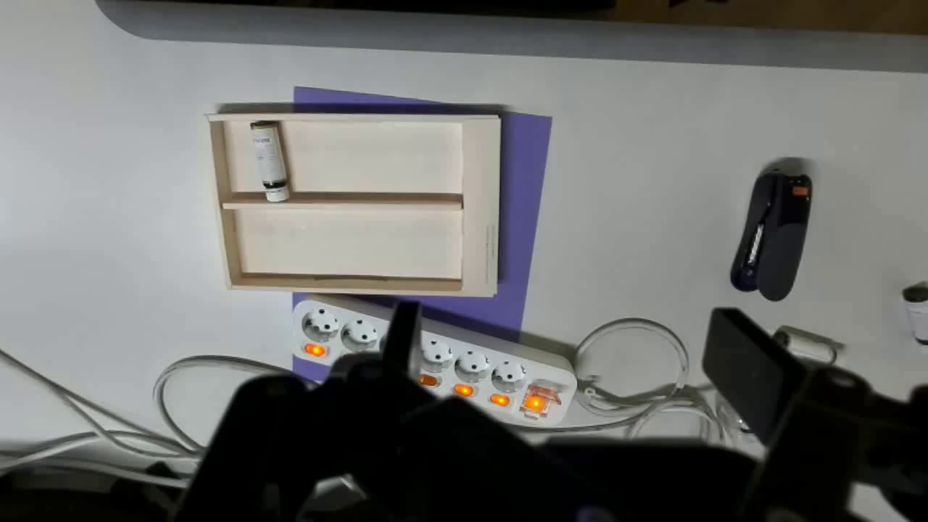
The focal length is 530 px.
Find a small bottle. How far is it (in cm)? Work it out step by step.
Position in the image: (268, 156)
Edges: (263, 121), (277, 202)
Size in pixels = sqrt((277 - 263)**2 + (202 - 121)**2) = 82 px
Actual size ~ 7.7 cm
Depth = focal length * actual size / size in pixels = 530 * 7.7 / 82 = 49.8 cm
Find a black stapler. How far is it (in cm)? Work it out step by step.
Position in the image: (772, 235)
Edges: (758, 291), (794, 159)
Size in pixels = sqrt((794 - 758)**2 + (291 - 159)**2) = 137 px
Actual size ~ 13.8 cm
Depth = focal length * actual size / size in pixels = 530 * 13.8 / 137 = 53.4 cm
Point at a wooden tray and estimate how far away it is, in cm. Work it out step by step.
Position in the image: (481, 217)
Edges: (217, 194), (499, 201)
Size in pixels = sqrt((499 - 217)**2 + (201 - 194)**2) = 282 px
Actual size ~ 28.2 cm
Depth = focal length * actual size / size in pixels = 530 * 28.2 / 282 = 53.0 cm
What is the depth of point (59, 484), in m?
0.663
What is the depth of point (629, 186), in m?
0.544
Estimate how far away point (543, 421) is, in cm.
59.5
